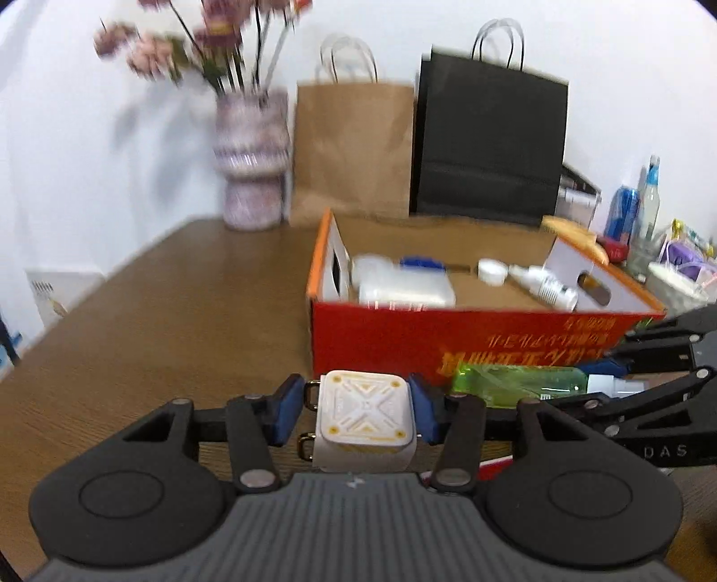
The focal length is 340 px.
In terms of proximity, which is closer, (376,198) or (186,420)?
(186,420)

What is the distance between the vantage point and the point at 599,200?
1.650 feet

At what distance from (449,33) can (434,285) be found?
518mm

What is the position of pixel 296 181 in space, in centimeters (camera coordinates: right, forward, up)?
(-10.9, 56.9, 21.0)

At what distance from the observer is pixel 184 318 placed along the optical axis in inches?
11.79

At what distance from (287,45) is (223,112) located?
195 mm

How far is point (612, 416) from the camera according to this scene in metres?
0.109

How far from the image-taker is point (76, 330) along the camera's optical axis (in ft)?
0.848

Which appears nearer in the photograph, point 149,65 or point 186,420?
point 186,420

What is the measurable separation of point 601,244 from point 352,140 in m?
0.532

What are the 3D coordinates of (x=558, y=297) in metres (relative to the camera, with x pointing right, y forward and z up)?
(0.237, 0.344, 0.002)

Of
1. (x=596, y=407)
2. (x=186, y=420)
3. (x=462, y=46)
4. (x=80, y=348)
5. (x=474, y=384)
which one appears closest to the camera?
(x=186, y=420)

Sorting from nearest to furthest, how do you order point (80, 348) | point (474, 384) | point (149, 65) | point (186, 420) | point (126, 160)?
point (186, 420) < point (474, 384) < point (80, 348) < point (149, 65) < point (126, 160)

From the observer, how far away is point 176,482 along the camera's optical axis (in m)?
0.052

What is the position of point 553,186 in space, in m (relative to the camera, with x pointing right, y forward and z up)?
(0.341, 0.487, 0.197)

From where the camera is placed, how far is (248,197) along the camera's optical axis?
52.5 centimetres

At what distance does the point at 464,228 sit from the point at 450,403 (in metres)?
0.345

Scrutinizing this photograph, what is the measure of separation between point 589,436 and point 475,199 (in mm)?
505

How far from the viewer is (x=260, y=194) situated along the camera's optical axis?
530 millimetres

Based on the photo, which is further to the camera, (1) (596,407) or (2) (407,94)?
(2) (407,94)

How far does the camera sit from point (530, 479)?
0.054 meters

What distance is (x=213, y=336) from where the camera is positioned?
10.92 inches

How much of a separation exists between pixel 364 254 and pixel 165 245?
32.4 centimetres
